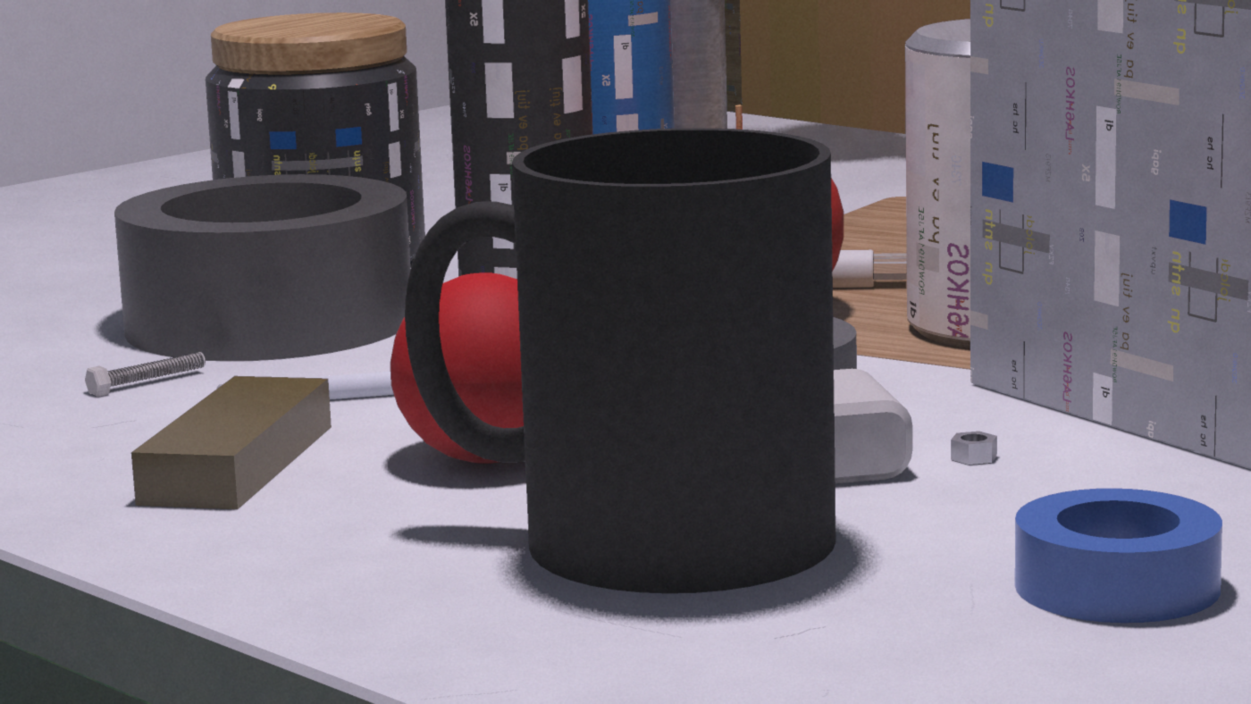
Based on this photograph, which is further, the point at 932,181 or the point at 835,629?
the point at 932,181

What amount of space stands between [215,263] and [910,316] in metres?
0.253

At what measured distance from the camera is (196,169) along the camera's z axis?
1.340 m

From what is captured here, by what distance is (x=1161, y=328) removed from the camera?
32.08 inches

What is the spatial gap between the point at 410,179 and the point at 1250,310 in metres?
0.419

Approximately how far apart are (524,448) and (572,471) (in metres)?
0.042

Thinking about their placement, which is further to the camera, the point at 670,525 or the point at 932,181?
the point at 932,181

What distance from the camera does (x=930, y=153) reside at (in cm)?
93.2

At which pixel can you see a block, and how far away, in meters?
[231, 442], 0.799 meters

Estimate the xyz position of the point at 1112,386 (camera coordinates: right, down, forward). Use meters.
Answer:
(0.155, 0.011, 0.838)

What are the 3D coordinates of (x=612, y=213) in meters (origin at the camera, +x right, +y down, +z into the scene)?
(-0.003, -0.036, 0.683)

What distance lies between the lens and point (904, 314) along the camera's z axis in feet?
3.265

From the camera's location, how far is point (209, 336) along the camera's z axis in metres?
0.960

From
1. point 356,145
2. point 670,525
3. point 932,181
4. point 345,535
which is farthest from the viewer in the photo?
point 356,145

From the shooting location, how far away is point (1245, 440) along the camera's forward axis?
2.601 ft

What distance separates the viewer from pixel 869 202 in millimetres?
1203

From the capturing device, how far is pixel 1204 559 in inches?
26.67

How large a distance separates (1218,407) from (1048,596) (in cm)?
14.5
